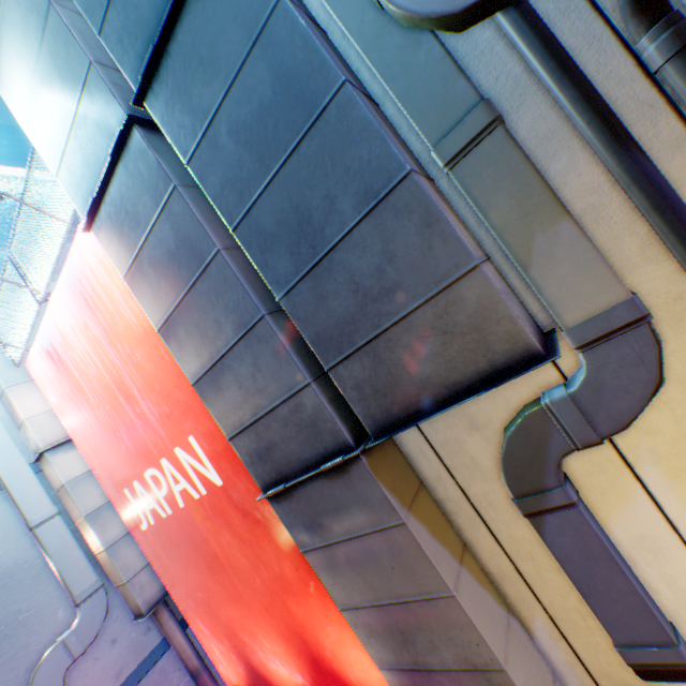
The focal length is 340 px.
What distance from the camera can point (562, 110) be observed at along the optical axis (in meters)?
1.44

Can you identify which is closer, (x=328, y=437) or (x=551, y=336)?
(x=551, y=336)

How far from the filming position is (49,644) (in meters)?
4.00

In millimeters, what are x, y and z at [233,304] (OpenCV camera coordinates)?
(-709, -246, 2215)

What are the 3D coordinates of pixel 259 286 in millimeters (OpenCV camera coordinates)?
(-538, -364, 2221)

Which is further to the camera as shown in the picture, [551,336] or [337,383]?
[337,383]

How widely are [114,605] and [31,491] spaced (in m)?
1.85

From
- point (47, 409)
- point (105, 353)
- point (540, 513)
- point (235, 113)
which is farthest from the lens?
point (47, 409)

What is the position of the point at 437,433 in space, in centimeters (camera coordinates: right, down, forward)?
(63, 61, 229)

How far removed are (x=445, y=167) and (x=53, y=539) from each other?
19.6ft

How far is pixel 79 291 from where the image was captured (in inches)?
137

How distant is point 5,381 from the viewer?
4590mm

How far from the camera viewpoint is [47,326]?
404 centimetres

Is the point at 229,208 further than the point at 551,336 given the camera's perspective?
Yes

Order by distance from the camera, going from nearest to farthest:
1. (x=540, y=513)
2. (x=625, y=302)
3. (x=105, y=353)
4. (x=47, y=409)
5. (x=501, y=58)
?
1. (x=625, y=302)
2. (x=501, y=58)
3. (x=540, y=513)
4. (x=105, y=353)
5. (x=47, y=409)

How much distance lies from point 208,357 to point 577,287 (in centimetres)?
226

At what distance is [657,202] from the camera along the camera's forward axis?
4.40 feet

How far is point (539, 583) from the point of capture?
88.3 inches

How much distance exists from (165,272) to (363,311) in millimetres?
1555

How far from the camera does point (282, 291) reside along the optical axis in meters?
2.00

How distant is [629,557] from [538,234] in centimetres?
189

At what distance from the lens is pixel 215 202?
80.7 inches

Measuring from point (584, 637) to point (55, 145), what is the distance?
510 centimetres
